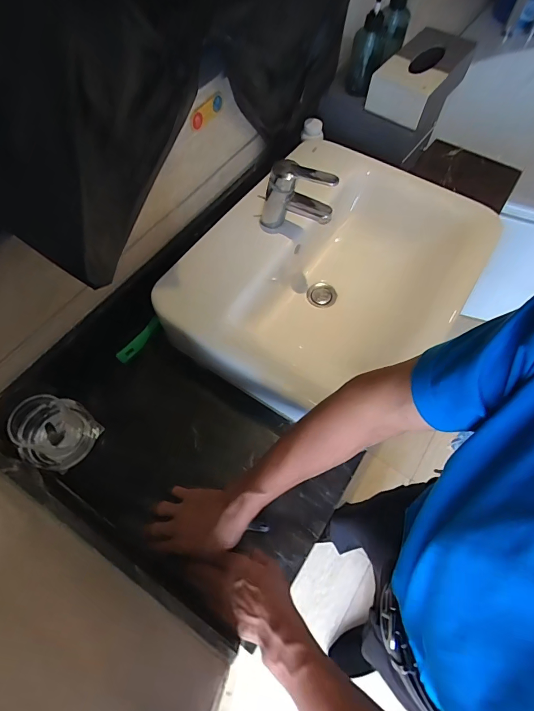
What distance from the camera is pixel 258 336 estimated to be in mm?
674

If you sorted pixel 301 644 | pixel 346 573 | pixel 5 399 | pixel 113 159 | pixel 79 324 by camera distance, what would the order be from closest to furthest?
1. pixel 301 644
2. pixel 113 159
3. pixel 5 399
4. pixel 79 324
5. pixel 346 573

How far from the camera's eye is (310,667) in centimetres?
34.2

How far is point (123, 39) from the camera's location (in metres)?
0.350

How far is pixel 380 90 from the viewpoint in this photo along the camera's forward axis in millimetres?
706

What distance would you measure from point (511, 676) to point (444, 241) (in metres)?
0.647

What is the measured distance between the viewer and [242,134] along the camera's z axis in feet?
2.148

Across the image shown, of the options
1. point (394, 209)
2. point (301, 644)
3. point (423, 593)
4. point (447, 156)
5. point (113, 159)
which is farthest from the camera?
point (447, 156)

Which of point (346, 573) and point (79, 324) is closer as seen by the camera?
point (79, 324)

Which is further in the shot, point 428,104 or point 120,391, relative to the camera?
point 428,104

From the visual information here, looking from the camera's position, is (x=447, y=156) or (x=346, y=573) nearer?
(x=447, y=156)

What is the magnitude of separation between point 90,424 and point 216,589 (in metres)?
0.313

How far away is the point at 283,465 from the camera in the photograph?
42.2cm

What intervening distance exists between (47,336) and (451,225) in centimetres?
70.6

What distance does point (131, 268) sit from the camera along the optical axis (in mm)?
603

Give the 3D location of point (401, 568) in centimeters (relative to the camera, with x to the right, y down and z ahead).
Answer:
(12.7, 20.1, 34.8)

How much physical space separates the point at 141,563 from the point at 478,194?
1023mm

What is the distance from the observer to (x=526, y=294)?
39.21 inches

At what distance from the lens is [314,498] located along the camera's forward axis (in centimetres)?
55.7

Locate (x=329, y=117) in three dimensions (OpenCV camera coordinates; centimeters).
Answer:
(13.5, -51.5, 79.7)

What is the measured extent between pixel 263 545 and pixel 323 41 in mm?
858

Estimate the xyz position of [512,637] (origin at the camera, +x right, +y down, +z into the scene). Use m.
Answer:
(0.144, 0.166, 0.216)

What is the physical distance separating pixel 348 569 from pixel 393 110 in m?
1.201
